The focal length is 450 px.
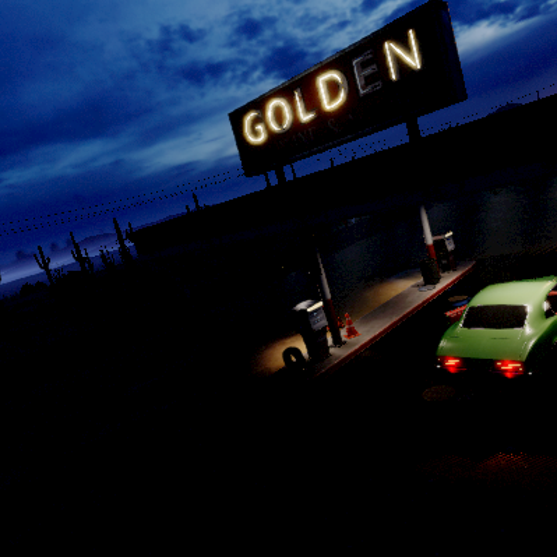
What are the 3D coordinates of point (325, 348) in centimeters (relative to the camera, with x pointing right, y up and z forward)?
(130, -189, 1212)

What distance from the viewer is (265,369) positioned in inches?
517

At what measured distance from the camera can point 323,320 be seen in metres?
12.0

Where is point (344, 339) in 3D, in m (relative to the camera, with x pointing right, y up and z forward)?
(1.94, -1.81, 13.13)

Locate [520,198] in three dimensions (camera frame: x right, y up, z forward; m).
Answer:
(16.84, 5.52, 30.21)

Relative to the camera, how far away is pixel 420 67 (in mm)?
7085

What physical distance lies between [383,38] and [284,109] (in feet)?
8.68

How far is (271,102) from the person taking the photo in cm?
956

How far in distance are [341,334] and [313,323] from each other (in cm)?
226

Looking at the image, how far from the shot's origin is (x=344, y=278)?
21632 mm

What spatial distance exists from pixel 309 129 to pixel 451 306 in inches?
312

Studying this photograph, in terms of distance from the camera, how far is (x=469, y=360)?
816 centimetres

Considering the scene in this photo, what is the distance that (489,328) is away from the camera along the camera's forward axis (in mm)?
8554

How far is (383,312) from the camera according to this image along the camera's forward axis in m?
14.7

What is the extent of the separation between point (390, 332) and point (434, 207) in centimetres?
2898

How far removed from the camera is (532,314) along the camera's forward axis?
27.0 ft

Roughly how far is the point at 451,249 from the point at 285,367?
8908 mm
